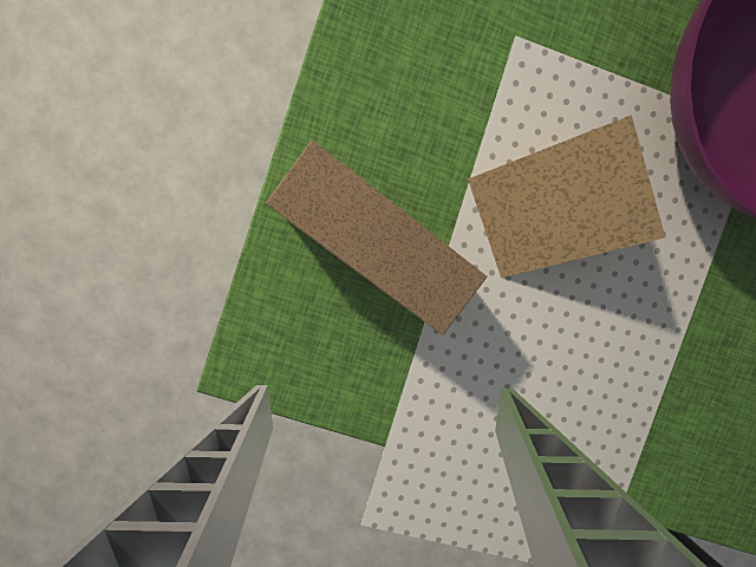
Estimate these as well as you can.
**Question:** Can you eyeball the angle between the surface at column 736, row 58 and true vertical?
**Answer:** ~90 deg

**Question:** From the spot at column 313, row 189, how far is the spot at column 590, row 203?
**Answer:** ~177 millimetres

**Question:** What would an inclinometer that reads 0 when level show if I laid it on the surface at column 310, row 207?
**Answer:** ~0 deg

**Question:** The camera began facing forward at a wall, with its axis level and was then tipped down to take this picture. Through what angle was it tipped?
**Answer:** ~82 deg

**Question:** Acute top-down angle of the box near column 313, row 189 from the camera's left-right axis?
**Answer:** ~37 deg

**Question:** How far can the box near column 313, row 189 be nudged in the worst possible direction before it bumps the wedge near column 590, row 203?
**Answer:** ~27 millimetres

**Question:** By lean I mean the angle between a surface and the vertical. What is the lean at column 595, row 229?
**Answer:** ~54 deg

